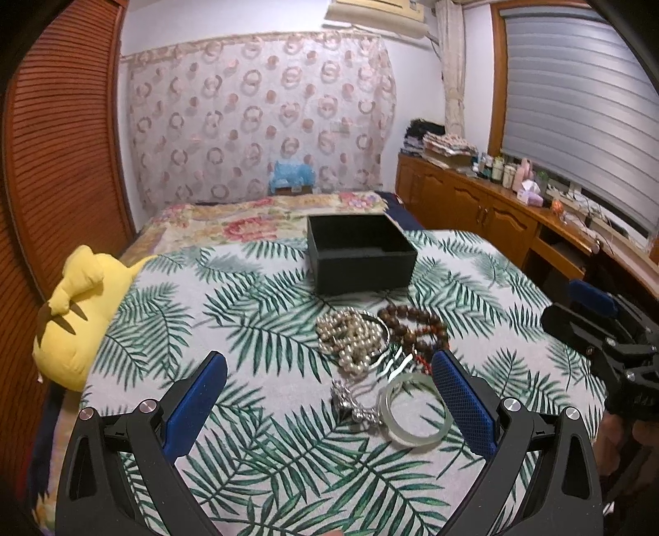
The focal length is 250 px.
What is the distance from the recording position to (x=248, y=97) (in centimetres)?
155.8

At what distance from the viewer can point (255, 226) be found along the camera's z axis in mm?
1173

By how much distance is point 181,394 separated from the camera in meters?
0.070

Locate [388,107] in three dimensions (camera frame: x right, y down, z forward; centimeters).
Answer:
(52.2, -153.1, 182.5)

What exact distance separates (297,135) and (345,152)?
0.441m

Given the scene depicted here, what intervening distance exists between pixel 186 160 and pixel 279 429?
2212 millimetres

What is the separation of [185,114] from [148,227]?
1125 mm

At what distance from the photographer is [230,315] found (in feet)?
0.938

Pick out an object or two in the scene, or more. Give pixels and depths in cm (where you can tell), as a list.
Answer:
- yellow plush toy (78, 313)
- floral bedspread (268, 215): 128.5 cm
- open black box (361, 254)
- leaf-print cloth (247, 297): 31.3 cm
- pearl strand (352, 338)
- brown wooden bead bracelet (416, 328)

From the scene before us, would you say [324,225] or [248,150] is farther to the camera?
[248,150]

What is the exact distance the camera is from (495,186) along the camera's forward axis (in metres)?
1.306

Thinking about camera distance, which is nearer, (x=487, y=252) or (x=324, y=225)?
(x=324, y=225)

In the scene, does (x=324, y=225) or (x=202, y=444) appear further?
(x=324, y=225)

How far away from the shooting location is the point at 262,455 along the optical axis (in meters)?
0.162

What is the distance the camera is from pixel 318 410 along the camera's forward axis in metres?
0.200

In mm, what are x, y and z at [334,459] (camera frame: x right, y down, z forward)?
(4, 140, 164)

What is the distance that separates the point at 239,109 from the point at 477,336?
215.4cm

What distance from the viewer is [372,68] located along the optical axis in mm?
1588
